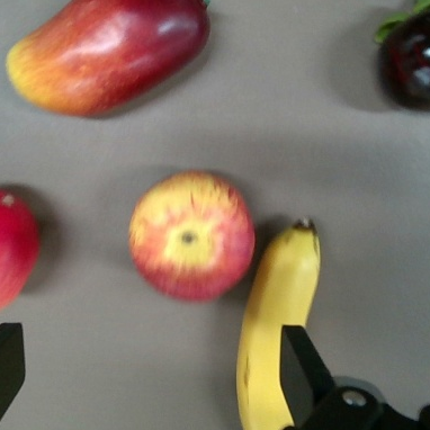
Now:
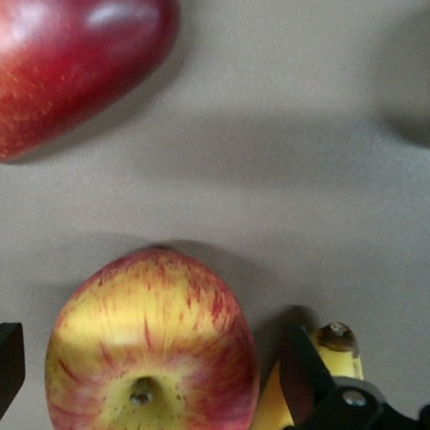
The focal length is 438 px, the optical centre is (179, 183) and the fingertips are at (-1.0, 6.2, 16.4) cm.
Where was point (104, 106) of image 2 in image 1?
[164, 79]
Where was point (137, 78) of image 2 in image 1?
[184, 63]
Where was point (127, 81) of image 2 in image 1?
[178, 65]
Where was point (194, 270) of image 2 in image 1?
[217, 177]
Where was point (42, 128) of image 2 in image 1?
[129, 91]
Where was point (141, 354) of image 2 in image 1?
[189, 212]
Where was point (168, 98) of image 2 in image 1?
[199, 77]
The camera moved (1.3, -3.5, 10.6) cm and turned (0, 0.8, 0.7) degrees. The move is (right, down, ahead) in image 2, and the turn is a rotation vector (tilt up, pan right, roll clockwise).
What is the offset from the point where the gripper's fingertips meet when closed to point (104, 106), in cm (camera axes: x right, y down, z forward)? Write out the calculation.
Match in image 1: (164, 79)
Lens distortion: small
With the camera's turn undone = (164, 79) rotated by (0, -0.8, -0.7) degrees = (157, 79)
Disparity in x = 157 - 104 = 53 px
Pixels from centre = 157 - 179 = -22 px
Depth = (focal length · move right - pixels from centre · move ahead) / disparity = (438 · 1.3 - (-22) · 10.6) / 53 = (569.4 - (-233.2)) / 53 = 802.6 / 53 = 15.1 cm
Right of the camera = (x - centre x) · depth / focal length = (104 - 179) · 15.1 / 438 = -2.6 cm
Down from the camera = (y - centre y) · depth / focal length = (106 - 183) · 15.1 / 438 = -2.7 cm
From the fingertips = (right, down, depth) - fingertips = (-2.6, -2.7, 15.1) - (-1.0, 6.2, 16.4) = (-1.6, -8.9, -1.3) cm
Between the fingers? no
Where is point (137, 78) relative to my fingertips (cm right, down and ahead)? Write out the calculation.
Match in image 1: (184, 63)
Lens distortion: small
With the camera's turn undone = (184, 63) rotated by (0, -0.8, -0.7) degrees = (176, 63)
Disparity in x = 176 - 137 = 39 px
Pixels from centre = 176 - 179 = -3 px
Depth = (focal length · move right - pixels from centre · move ahead) / disparity = (438 · 1.3 - (-3) · 10.6) / 39 = (569.4 - (-31.8)) / 39 = 601.2 / 39 = 15.4 cm
Right of the camera = (x - centre x) · depth / focal length = (137 - 179) · 15.4 / 438 = -1.5 cm
Down from the camera = (y - centre y) · depth / focal length = (78 - 183) · 15.4 / 438 = -3.7 cm
From the fingertips = (right, down, depth) - fingertips = (-1.5, -3.7, 15.4) - (-1.0, 6.2, 16.4) = (-0.5, -9.9, -1.0) cm
Between the fingers? no
